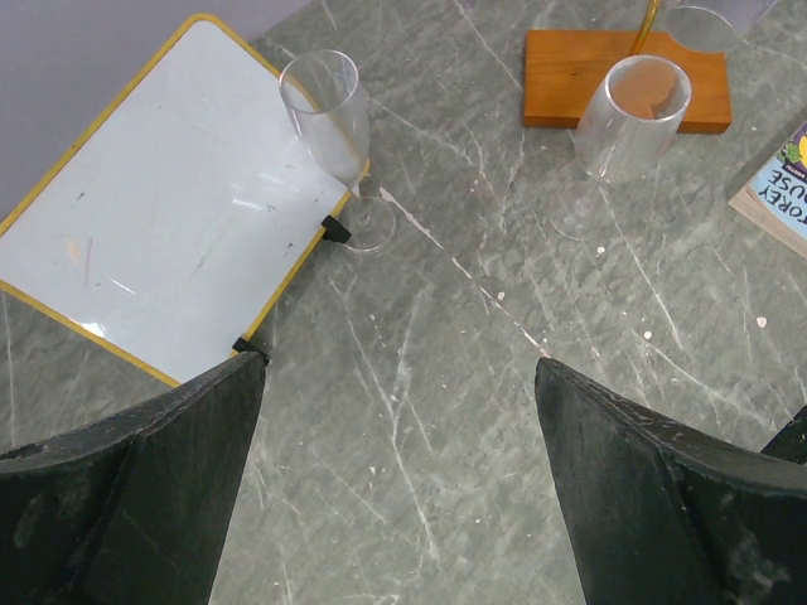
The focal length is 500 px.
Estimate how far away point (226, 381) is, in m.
0.121
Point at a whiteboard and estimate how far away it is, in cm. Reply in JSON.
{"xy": [164, 240], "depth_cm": 43.6}
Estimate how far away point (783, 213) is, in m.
0.466
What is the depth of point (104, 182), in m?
0.416
